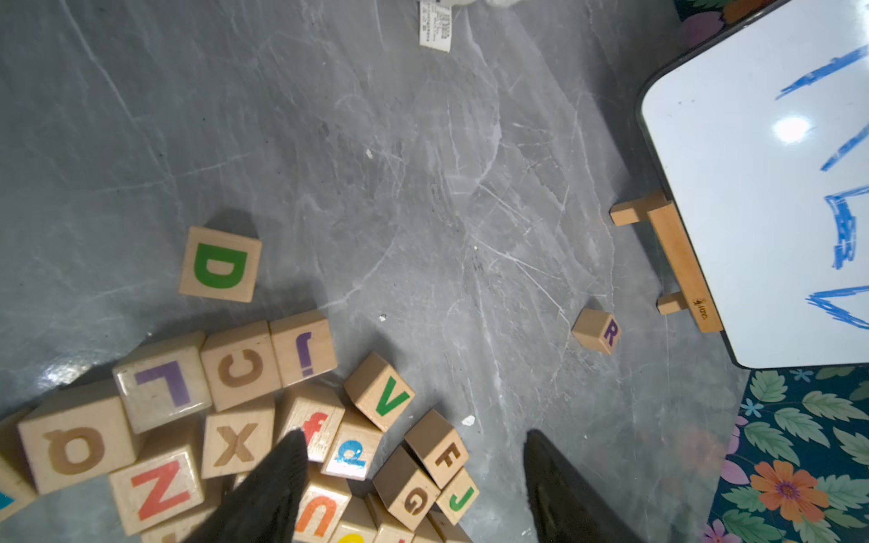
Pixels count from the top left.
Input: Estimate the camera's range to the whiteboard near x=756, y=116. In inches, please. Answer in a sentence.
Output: From where the picture was taken, the whiteboard is about 9.3 inches away.
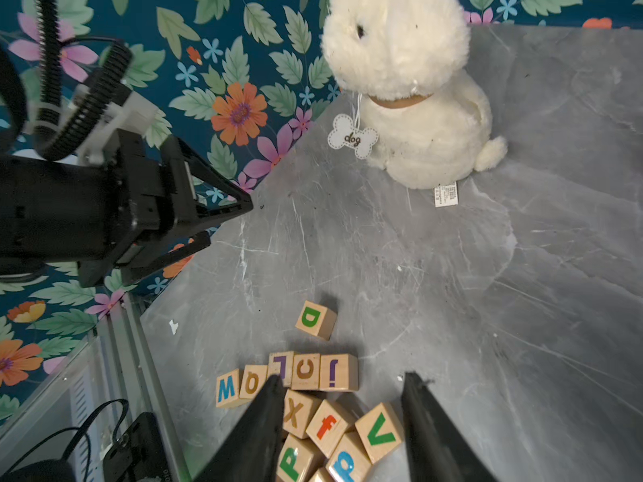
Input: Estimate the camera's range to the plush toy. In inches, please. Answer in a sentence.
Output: From where the picture was taken, the plush toy is about 6.8 inches away.
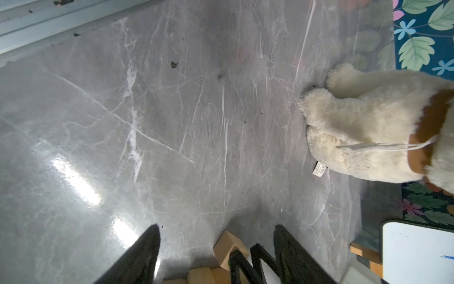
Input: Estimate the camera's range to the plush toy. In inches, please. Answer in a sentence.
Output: From where the picture was taken, the plush toy is about 6.6 inches away.
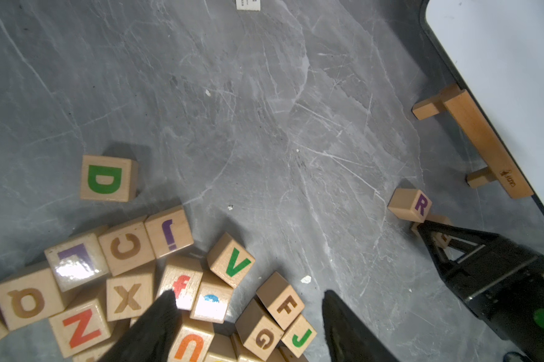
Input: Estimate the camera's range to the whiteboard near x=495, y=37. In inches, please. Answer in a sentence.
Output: From where the picture was taken, the whiteboard is about 8.1 inches away.
